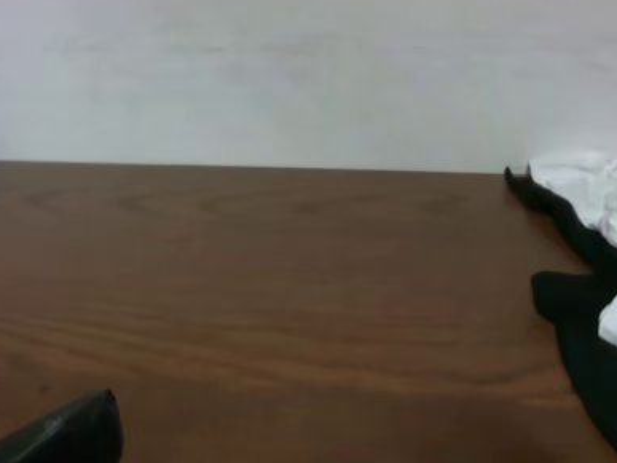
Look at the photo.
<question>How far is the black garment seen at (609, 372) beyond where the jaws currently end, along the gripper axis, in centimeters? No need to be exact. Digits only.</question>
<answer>19</answer>
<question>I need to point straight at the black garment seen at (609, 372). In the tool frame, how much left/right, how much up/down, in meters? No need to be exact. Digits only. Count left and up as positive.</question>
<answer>[-0.15, -0.14]</answer>
